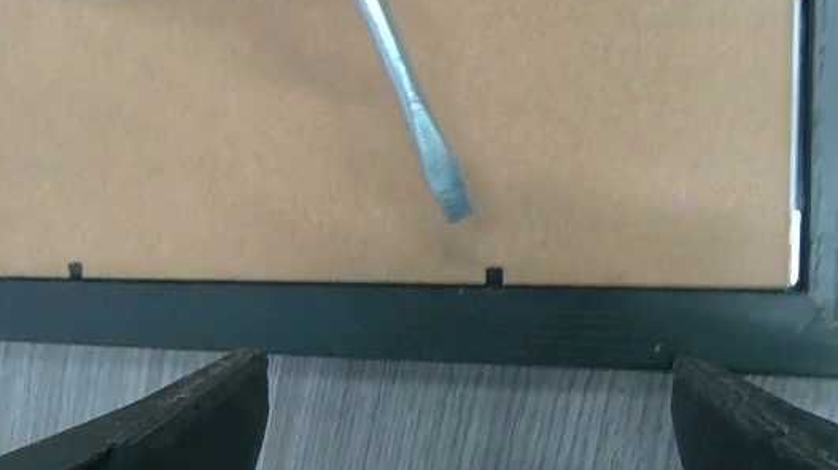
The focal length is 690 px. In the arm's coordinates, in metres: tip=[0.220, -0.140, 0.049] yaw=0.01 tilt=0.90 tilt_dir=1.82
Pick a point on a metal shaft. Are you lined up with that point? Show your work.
Metal shaft: at (441, 172)
Where the gripper would land if lowered vertically: (493, 360)
Offset right in the image ≈ -0.013 m
Offset up in the image ≈ 0.046 m
Image right, in the arm's axes = (cos(yaw), sin(yaw)) = (cos(0.01), sin(0.01)) = (1.000, 0.010)
Image up, in the arm's axes = (-sin(yaw), cos(yaw)) = (-0.010, 1.000)
Move = offset right × image right + offset up × image up = -0.013 × (1.000, 0.010) + 0.046 × (-0.010, 1.000) = (-0.013, 0.046) m
Goal = tip + move = (0.220, -0.140) + (-0.013, 0.046) = (0.207, -0.094) m
Length of the move = √((-0.013)² + 0.046²) = 0.048 m
Lined up (within 0.02 m)? 0.048 ≥ 0.02, so no
